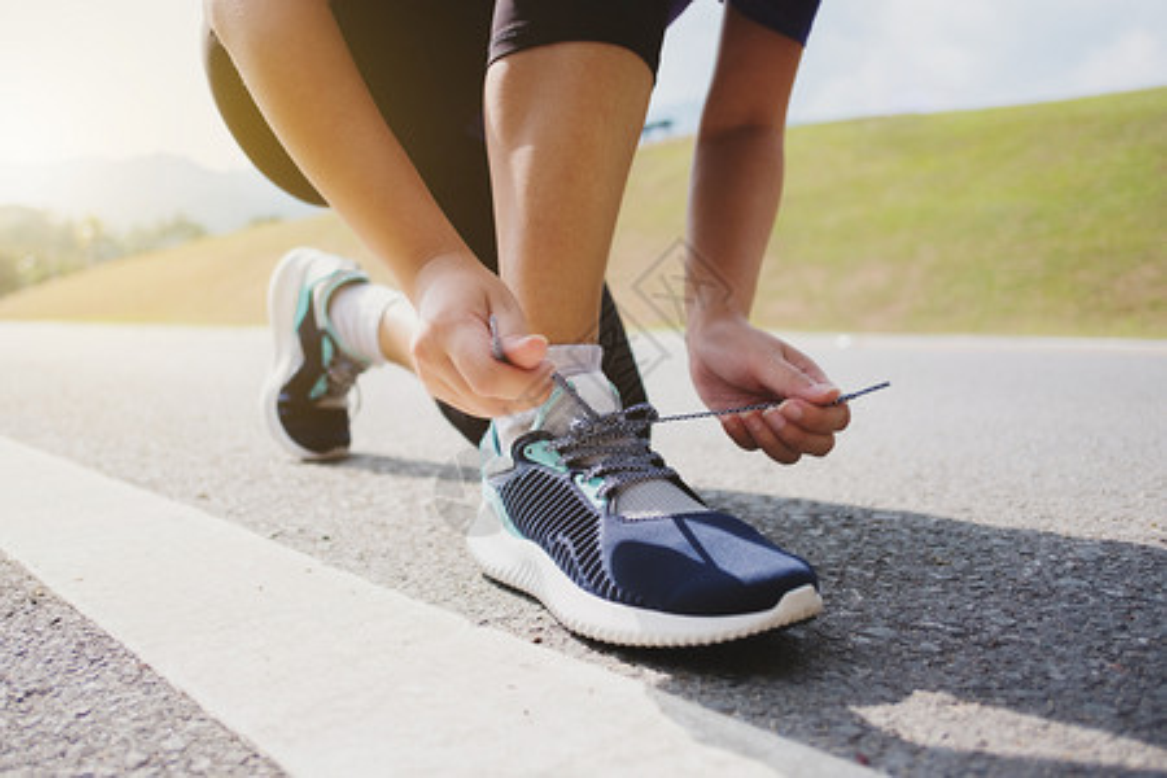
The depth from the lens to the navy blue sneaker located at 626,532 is 88.7 cm.
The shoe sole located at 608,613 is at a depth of 85.9 cm.
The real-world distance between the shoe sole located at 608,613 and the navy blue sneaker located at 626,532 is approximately 5.5 cm.
